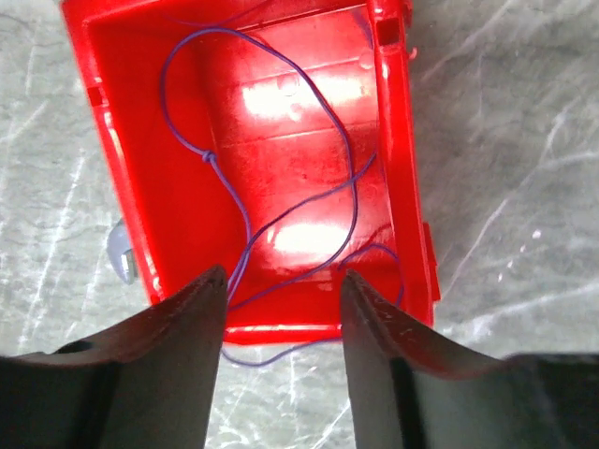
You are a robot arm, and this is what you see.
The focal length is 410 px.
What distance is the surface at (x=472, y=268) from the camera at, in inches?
8.7 inches

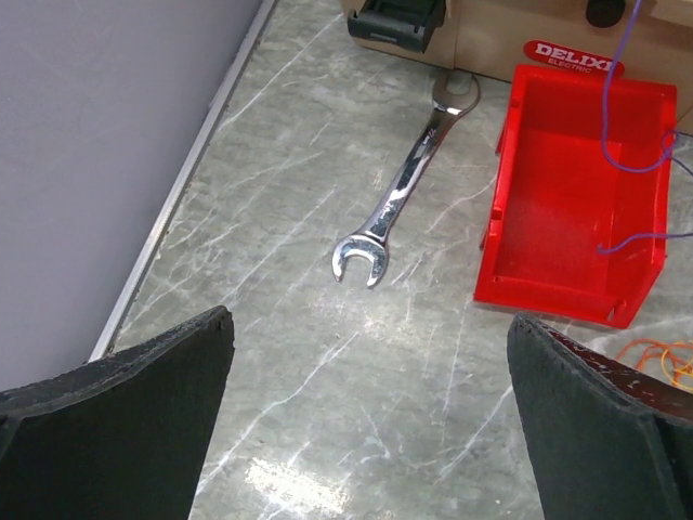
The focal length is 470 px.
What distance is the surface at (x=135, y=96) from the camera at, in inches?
16.5 inches

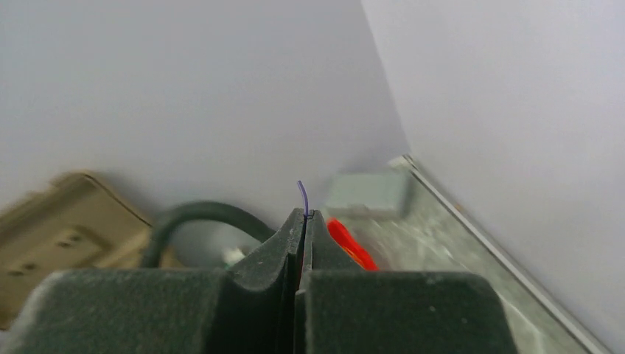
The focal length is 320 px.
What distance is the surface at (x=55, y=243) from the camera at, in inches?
27.3 inches

